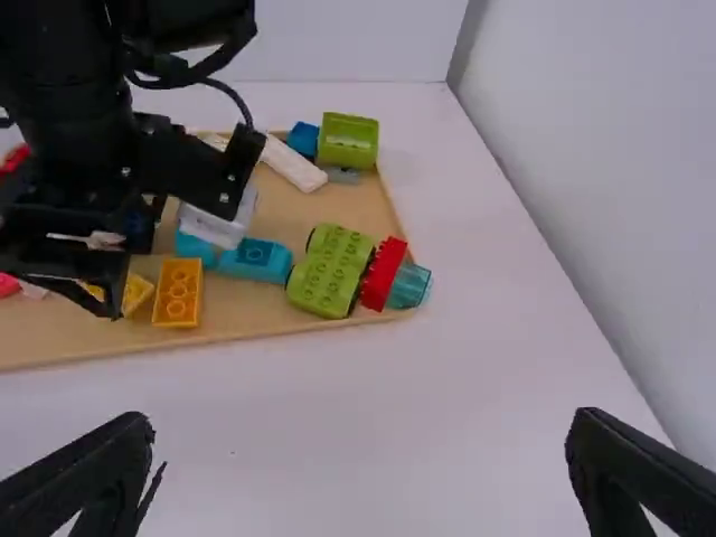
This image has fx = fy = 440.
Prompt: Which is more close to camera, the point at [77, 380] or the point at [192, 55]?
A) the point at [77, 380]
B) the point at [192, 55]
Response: A)

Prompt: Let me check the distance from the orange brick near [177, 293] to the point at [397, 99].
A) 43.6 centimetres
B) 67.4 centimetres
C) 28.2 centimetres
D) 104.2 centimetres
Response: A)

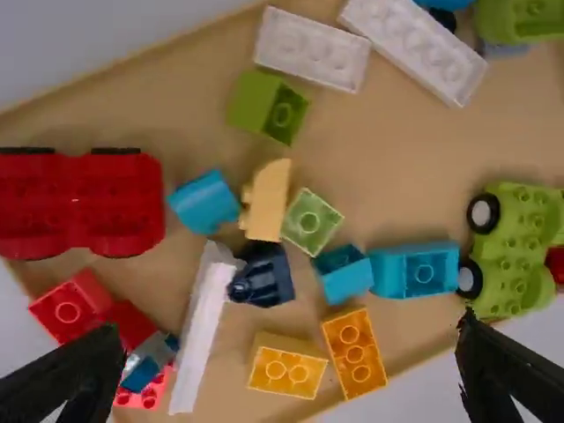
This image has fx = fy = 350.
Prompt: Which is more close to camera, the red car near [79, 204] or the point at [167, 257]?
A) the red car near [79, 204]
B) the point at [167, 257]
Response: A)

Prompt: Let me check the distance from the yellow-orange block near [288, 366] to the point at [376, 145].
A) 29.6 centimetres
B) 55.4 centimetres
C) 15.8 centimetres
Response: C)

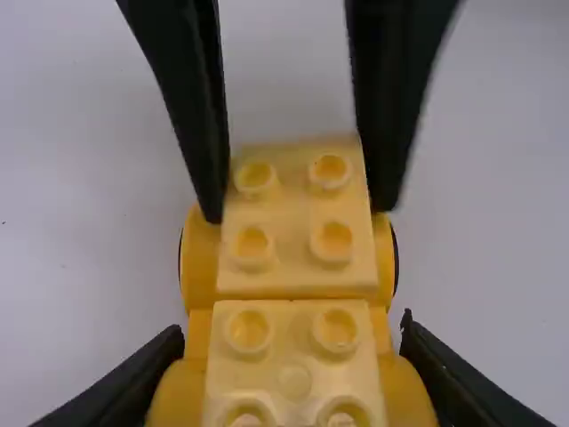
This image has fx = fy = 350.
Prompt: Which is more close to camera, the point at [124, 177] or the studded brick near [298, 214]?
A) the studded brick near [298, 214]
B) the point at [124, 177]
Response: A)

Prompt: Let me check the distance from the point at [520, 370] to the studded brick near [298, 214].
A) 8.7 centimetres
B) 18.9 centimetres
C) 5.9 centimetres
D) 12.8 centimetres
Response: A)

